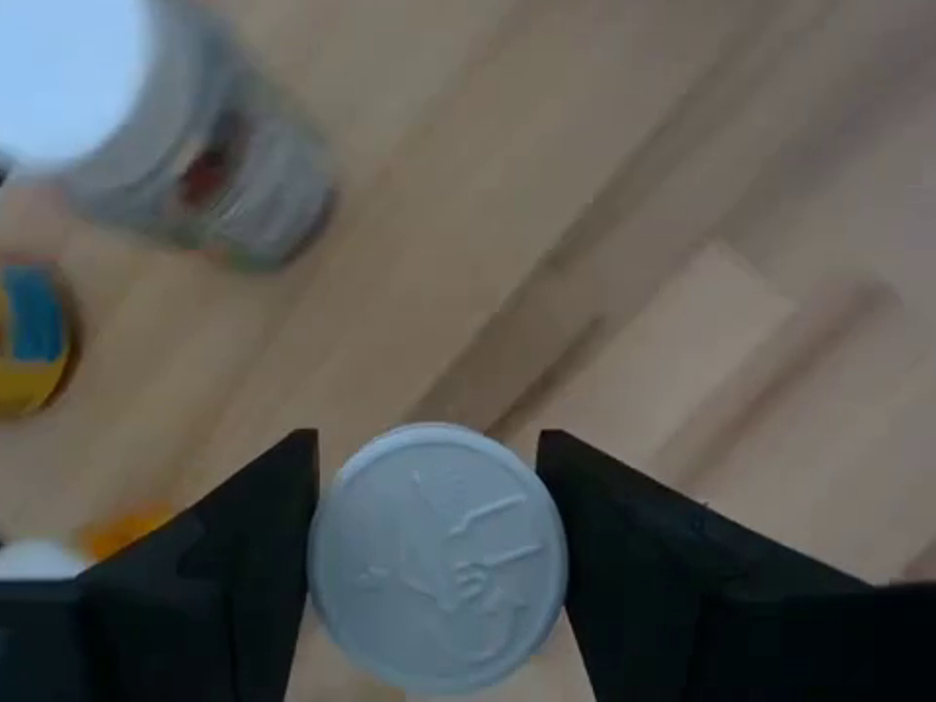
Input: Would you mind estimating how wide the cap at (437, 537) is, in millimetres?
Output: 37 mm
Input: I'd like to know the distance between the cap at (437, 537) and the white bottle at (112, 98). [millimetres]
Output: 105 mm
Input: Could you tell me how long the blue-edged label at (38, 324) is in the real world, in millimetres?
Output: 38 mm
